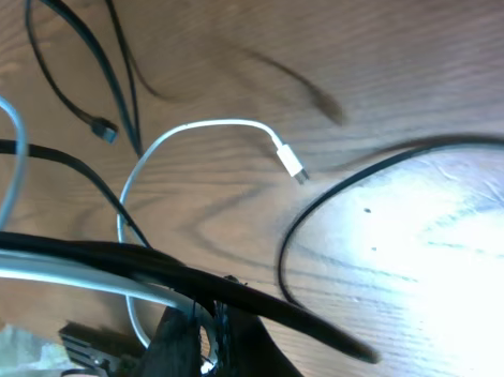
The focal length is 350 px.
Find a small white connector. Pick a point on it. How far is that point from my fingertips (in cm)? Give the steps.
Where the fingertips would meet: pixel (200, 310), depth ≈ 9.5 cm
Small white connector: pixel (288, 159), depth ≈ 24.5 cm
Ahead = object depth - fingertip depth = 24.5 - 9.5 = 15.0 cm
Right of the fingertips ≈ 6.2 cm
Down from the fingertips ≈ -5.1 cm
Distance = sqrt(ahead^2 + right^2 + down^2) = sqrt(15.0^2 + 6.2^2 + (-5.1)^2) = 17.0 cm
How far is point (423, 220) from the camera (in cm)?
20.6
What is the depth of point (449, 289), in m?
0.209
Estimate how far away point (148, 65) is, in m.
0.295
